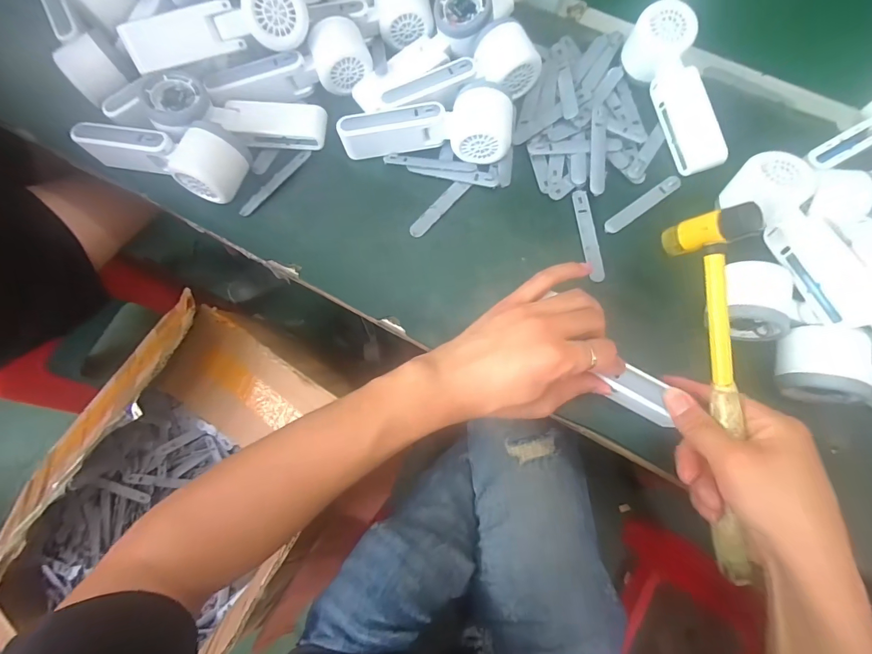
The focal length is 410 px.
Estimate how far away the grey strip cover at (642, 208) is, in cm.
40.9
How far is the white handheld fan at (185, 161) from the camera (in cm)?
40.1
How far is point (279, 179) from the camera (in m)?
0.416
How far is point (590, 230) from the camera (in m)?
0.398
